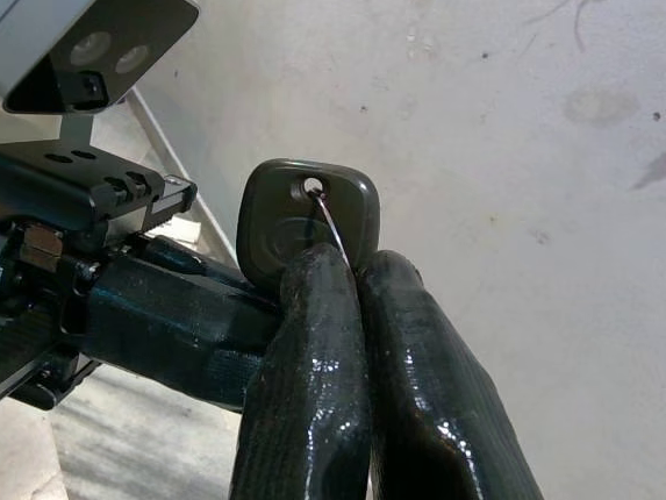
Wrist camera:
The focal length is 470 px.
The real-world distance between the key near column 306, row 216 and point column 106, row 4 is approximately 6.2 cm.
Checking point column 622, row 468 against point column 97, row 185, the farther from the camera turns out to be point column 622, row 468.
In the depth comparison of point column 80, row 85 and point column 106, row 4, the closer one is point column 106, row 4.
The picture puts the key near column 306, row 216 at a depth of 11.8 cm.
The camera sees point column 163, row 294 at a depth of 11.4 cm.
